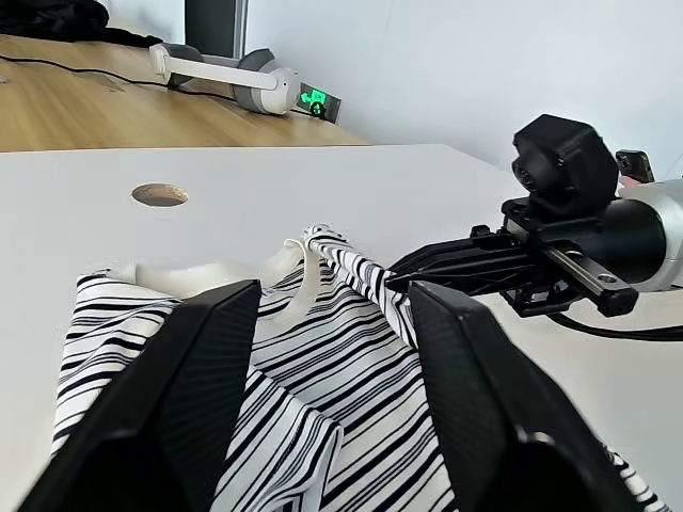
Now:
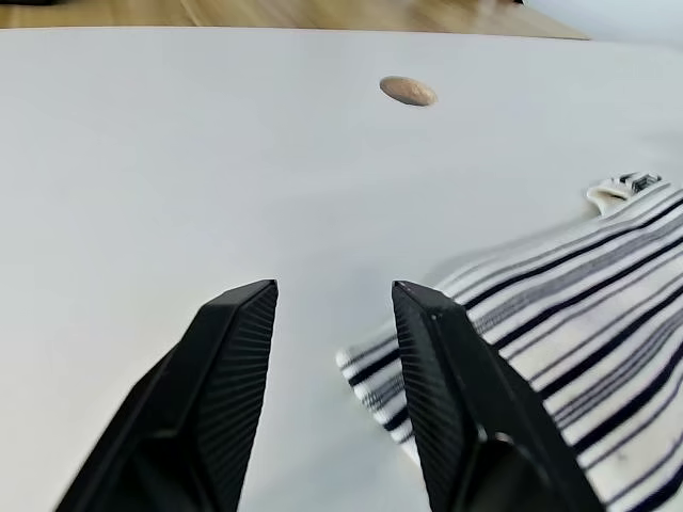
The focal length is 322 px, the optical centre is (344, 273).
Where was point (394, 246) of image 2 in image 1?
[61, 330]
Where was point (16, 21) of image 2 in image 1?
out of view
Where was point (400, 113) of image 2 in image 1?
[143, 212]
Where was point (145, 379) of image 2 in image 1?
on the gripper
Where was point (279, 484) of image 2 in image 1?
out of view
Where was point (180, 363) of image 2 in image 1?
on the gripper
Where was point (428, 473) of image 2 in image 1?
on the gripper
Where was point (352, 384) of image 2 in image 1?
out of view
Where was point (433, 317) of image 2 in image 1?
on the gripper
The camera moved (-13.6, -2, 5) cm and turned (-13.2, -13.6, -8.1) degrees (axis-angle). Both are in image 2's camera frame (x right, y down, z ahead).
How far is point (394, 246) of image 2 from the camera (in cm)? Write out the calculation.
In image 1: (61, 330)
Lens distortion: small
Corrected for the turn = (61, 330) rotated by (13.2, 13.6, 8.1) degrees = (175, 223)
Shift in x = 175 - 394 = -219 px
Pixels from centre = 175 - 344 = -169 px
Depth = (focal length * move right - pixels from centre * move ahead) / shift = (322 * (-13.6) - (-169) * 5) / (-219) = (-4379.2 - (-845)) / (-219) = -3534.2 / (-219) = 16.1 cm
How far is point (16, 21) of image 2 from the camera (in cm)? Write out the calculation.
In image 1: out of view, so can't triangulate
Estimated depth: about 22.8 cm
